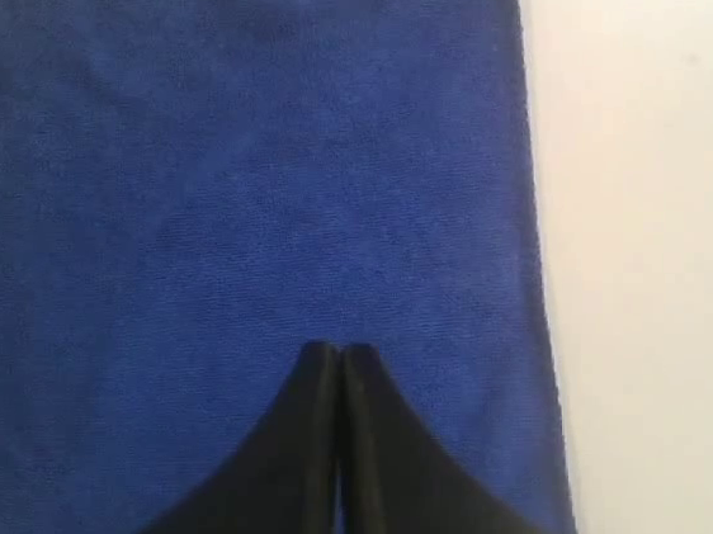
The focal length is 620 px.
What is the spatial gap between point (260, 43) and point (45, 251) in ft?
0.368

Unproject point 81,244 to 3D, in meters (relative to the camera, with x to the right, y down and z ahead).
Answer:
(-0.103, -0.009, 0.232)

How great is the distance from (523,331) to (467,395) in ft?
0.093

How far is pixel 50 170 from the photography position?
23.4 centimetres

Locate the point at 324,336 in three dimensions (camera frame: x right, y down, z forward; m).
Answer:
(-0.011, 0.024, 0.221)

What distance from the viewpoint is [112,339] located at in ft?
0.752

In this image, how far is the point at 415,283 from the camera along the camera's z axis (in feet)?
0.714

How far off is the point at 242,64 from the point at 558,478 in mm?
180

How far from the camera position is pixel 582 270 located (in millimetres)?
214

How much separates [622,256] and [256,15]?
154 millimetres

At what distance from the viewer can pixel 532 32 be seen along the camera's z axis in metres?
0.218

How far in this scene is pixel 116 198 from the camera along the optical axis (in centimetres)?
23.1

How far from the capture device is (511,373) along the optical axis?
21.3 centimetres

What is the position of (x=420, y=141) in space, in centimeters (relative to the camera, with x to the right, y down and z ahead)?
(2.3, -4.4, 21.8)

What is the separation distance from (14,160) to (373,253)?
142mm

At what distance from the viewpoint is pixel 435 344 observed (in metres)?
0.216

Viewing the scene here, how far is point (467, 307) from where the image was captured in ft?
0.706

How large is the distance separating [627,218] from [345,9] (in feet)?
0.401
